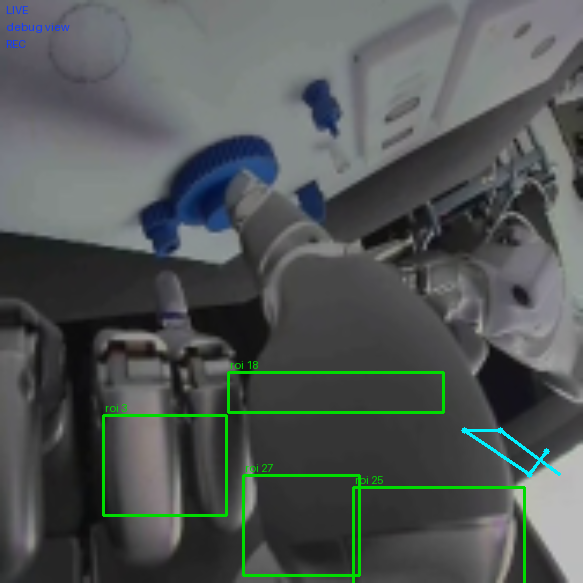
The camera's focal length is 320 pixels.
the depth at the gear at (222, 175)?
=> 14.4 cm
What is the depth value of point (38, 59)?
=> 5.7 cm
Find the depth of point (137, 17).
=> 6.6 cm
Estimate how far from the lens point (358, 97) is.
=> 15.4 cm
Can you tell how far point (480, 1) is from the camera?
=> 11.5 cm
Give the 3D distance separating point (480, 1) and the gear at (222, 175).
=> 14.6 cm
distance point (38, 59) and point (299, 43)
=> 8.8 cm
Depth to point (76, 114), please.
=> 8.1 cm
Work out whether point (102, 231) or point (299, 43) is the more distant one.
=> point (102, 231)
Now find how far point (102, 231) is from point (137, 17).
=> 10.9 cm
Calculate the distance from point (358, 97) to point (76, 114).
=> 13.2 cm
